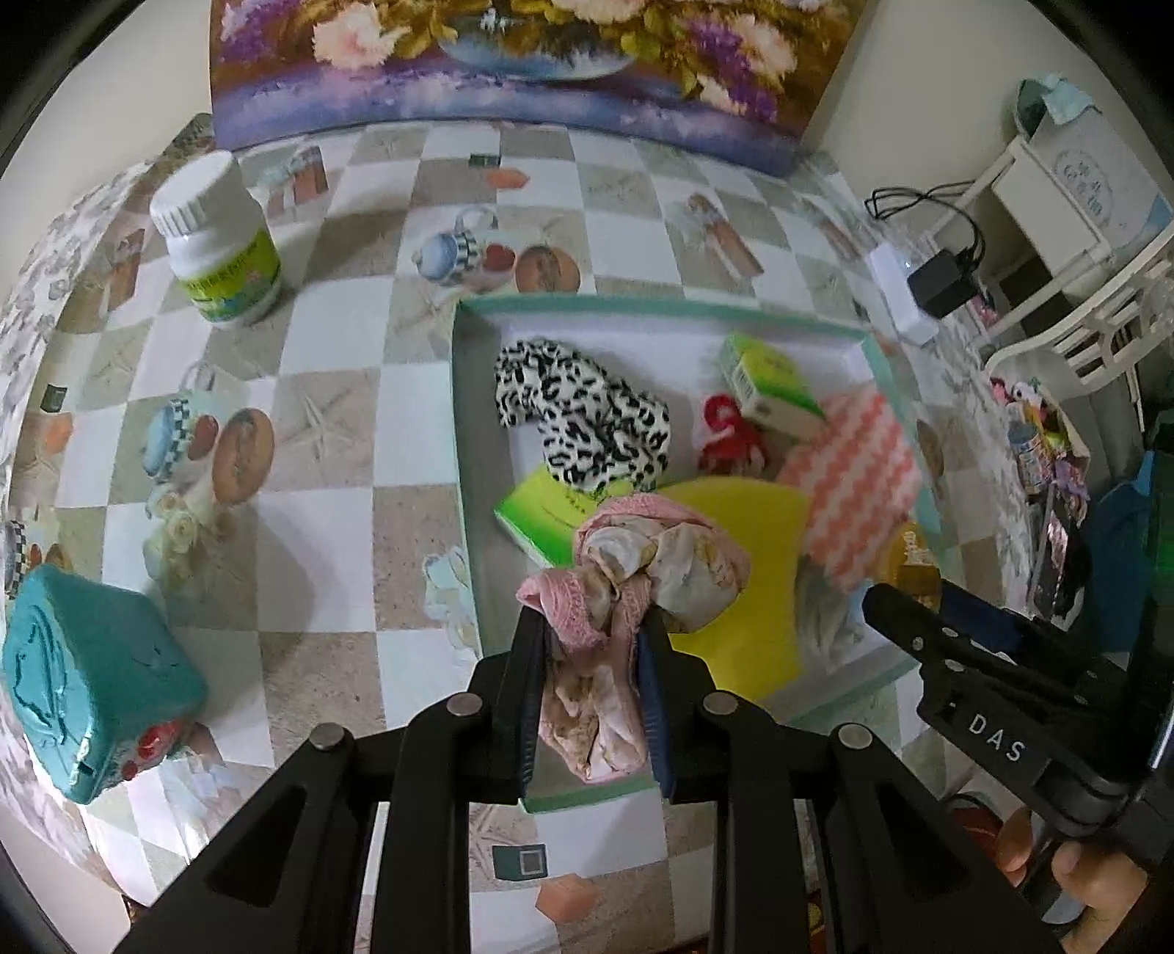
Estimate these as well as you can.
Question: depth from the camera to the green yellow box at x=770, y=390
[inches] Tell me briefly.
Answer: It's roughly 8.0 inches from the lens.

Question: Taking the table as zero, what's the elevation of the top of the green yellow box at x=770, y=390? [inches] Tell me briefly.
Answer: Its top is 1.8 inches up.

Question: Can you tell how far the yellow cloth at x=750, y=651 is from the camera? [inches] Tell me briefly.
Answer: 6.6 inches from the camera.

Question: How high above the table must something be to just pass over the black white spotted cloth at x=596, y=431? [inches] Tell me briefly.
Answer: Its top is 2.1 inches up.

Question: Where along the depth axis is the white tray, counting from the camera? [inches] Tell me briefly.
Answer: It's roughly 9.8 inches from the lens.

